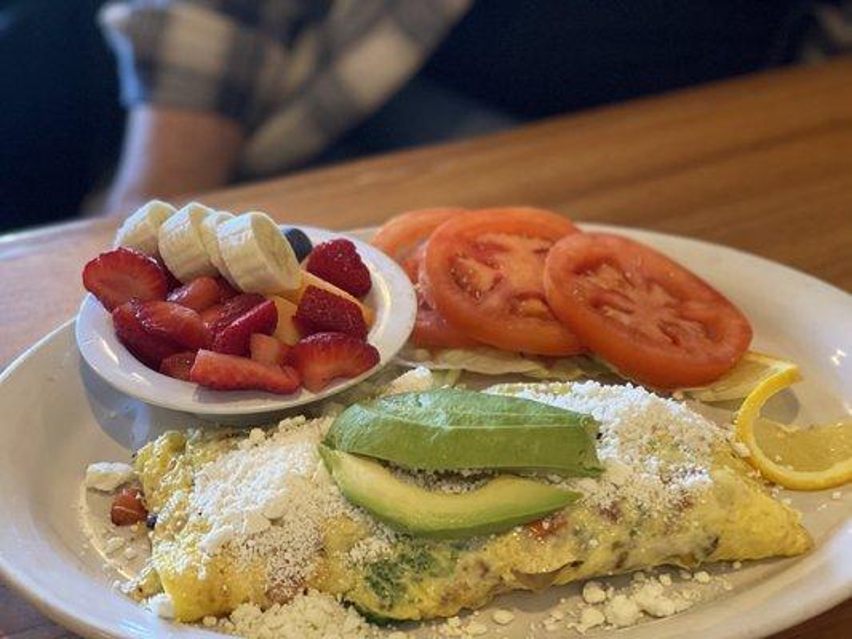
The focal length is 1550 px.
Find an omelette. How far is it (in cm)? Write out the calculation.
Position in the image: (392, 574)
Opposite edges: (152, 535), (795, 511)
Size in the image = √((795 − 152)² + (535 − 511)²) = 643 px
Real size ≈ 19.8 cm
Depth = focal length × real size / size in the image = 1550 × 19.8 / 643 = 47.7 cm
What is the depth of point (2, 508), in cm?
48.4
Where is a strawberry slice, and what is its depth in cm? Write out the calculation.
Position in the image: (242, 374)
Opposite edges: (192, 366), (298, 382)
Size in the image = √((298 − 192)² + (382 − 366)²) = 107 px
Real size ≈ 3.5 cm
Depth = focal length × real size / size in the image = 1550 × 3.5 / 107 = 50.7 cm
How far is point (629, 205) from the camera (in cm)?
72.7
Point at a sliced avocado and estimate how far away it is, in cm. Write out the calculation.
Position in the image: (467, 433)
Opposite edges: (333, 424), (592, 440)
Size in the image = √((592 − 333)² + (440 − 424)²) = 259 px
Real size ≈ 7.9 cm
Depth = focal length × real size / size in the image = 1550 × 7.9 / 259 = 47.3 cm
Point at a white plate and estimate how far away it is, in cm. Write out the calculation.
Position in the image: (246, 403)
Opposite edges: (99, 374), (416, 310)
Size in the image = √((416 − 99)² + (374 − 310)²) = 323 px
Real size ≈ 10.9 cm
Depth = focal length × real size / size in the image = 1550 × 10.9 / 323 = 52.3 cm
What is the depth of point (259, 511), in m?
0.469
